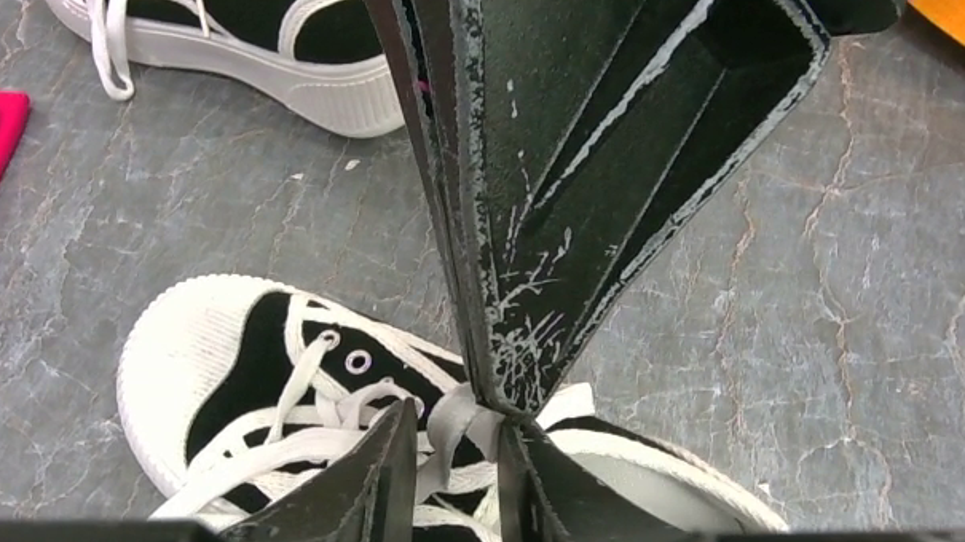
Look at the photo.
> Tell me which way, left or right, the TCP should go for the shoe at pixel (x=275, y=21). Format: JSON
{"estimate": "left"}
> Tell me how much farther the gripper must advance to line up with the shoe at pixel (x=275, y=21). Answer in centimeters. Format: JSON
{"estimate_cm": 19.6}
